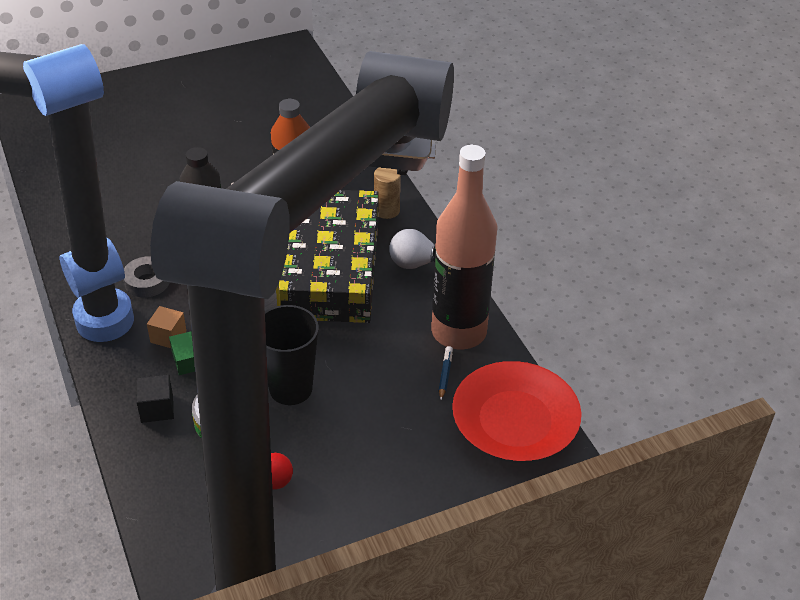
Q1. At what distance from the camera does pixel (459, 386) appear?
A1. 145 cm

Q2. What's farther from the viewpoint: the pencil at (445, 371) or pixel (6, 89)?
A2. The pencil at (445, 371)

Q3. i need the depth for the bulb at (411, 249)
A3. 160 cm

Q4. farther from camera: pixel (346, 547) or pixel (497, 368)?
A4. Pixel (497, 368)

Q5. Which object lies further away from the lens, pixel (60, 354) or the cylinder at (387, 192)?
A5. Pixel (60, 354)

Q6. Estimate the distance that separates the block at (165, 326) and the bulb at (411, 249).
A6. 35 cm

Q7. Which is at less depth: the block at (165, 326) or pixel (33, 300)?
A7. The block at (165, 326)

